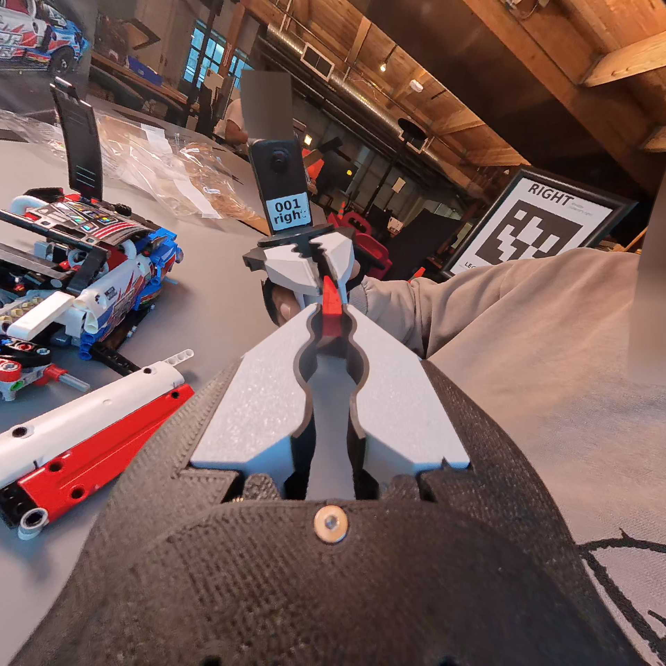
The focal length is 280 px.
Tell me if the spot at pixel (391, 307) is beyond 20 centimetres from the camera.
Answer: yes
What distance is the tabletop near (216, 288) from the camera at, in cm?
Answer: 36.2
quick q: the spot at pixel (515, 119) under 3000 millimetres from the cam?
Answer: no
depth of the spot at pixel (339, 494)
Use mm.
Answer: 215
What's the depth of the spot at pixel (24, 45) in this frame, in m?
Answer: 0.410
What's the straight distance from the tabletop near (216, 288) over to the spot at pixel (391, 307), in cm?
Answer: 24.3
